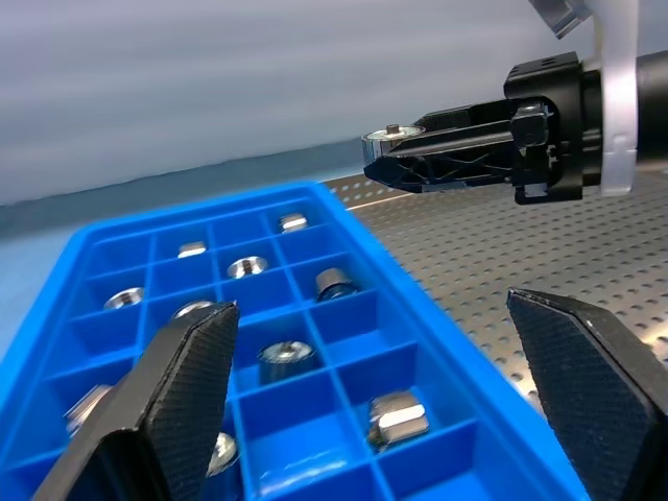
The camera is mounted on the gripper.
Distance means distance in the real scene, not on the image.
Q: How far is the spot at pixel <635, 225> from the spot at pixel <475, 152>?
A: 33.3 cm.
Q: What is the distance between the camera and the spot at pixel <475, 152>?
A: 17.4 cm.
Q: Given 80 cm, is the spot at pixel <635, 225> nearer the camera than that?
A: Yep.
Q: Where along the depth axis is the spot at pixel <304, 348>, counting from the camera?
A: 24.8 cm.
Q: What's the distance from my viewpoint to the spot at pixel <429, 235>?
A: 41.0 cm.
